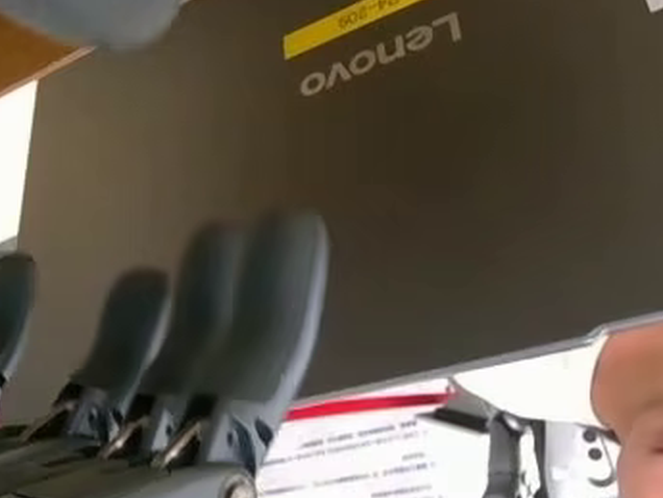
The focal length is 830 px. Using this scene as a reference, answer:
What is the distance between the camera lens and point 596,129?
0.770ft

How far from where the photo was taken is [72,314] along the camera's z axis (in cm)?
29.5

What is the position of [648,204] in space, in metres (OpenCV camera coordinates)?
(0.076, -0.010, 0.221)

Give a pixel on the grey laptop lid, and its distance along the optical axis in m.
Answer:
[565,104], 0.242 m

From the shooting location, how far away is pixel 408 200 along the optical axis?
0.25m

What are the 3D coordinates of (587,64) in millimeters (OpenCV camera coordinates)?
(68, -50, 244)

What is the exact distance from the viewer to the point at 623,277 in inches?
8.49

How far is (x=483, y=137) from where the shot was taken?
0.25 m

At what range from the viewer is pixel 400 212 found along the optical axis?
25.3 centimetres

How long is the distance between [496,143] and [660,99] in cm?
4.1

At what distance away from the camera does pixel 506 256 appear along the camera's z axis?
0.23 meters

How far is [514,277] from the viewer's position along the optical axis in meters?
0.23

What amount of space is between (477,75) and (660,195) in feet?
0.22

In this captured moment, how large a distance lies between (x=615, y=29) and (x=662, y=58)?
0.65 inches

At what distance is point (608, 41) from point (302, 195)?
0.10 m
